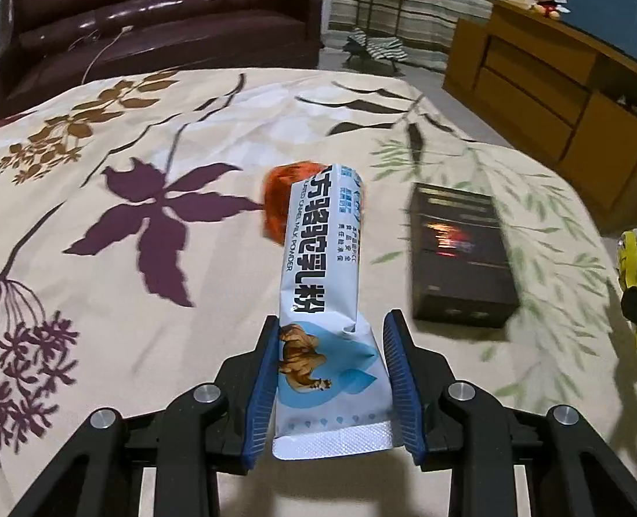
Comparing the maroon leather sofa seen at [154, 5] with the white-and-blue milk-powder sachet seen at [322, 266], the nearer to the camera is the white-and-blue milk-powder sachet.
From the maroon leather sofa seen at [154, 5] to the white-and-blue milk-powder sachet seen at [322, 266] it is 224.2 centimeters.
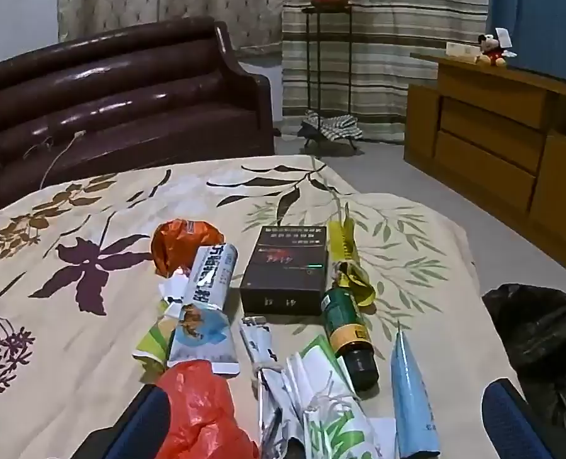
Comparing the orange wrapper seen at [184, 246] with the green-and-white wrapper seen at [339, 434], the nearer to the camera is the green-and-white wrapper.
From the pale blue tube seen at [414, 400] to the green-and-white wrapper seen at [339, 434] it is 4.8 centimeters.
